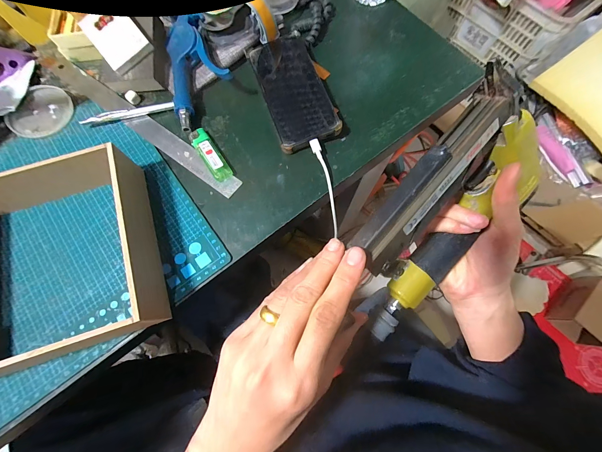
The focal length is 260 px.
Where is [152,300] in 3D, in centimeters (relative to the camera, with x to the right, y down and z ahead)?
(-13.8, 7.0, 24.6)

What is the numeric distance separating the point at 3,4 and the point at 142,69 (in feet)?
0.66

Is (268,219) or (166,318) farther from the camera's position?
(268,219)

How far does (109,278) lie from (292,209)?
211mm

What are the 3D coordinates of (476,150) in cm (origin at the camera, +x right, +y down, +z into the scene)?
(12.2, -5.2, 18.3)

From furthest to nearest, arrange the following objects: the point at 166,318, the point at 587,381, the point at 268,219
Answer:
the point at 587,381 → the point at 268,219 → the point at 166,318

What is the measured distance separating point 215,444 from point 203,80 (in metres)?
0.39

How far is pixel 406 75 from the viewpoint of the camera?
0.37 meters

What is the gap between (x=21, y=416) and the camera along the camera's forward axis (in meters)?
0.26

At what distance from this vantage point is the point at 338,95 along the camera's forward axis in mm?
358

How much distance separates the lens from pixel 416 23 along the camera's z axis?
15.60 inches

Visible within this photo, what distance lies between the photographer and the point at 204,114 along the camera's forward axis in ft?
1.15

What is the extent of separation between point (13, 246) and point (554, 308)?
4.508 ft

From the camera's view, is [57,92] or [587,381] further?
[587,381]

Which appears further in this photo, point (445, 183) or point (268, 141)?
point (268, 141)

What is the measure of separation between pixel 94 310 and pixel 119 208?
0.12 m

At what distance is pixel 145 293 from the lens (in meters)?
0.24

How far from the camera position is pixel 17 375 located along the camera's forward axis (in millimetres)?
262

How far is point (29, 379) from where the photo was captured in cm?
26.2

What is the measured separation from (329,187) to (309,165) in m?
0.04

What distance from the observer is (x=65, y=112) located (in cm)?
34.6

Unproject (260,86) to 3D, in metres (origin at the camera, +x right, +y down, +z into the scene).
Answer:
(-0.053, -0.184, 0.349)

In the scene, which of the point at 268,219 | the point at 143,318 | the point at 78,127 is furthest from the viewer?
the point at 78,127
